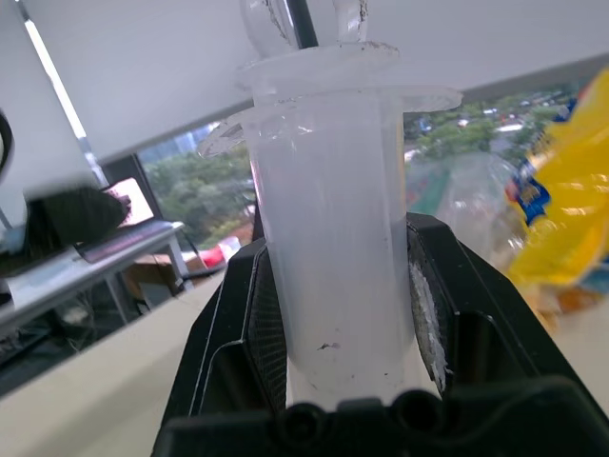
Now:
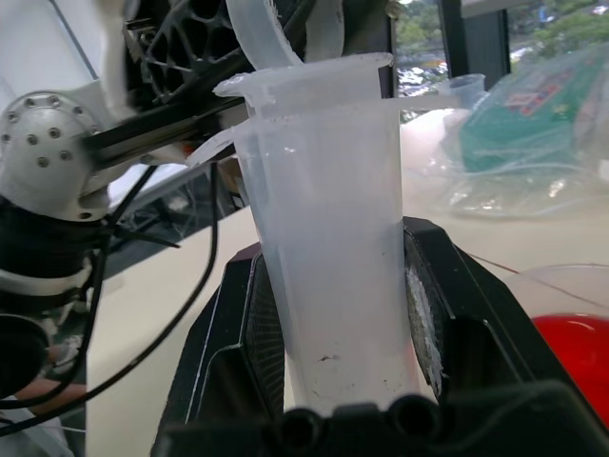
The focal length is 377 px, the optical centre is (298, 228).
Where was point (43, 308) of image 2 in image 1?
out of view
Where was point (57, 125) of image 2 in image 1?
out of view
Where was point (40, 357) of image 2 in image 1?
out of view
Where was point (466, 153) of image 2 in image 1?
hidden
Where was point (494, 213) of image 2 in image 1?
hidden
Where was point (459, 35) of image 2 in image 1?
hidden
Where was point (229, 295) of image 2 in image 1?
on the gripper
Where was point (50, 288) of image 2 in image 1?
out of view
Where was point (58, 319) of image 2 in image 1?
out of view
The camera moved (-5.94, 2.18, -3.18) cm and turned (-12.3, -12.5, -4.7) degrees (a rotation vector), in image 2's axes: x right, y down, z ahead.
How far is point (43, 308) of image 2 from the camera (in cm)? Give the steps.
Same point in image 1: out of view, so can't triangulate
Depth by eye ≈ 23.2 cm
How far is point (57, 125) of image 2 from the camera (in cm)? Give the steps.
Same point in image 1: out of view, so can't triangulate
Depth by eye ≈ 17.6 cm
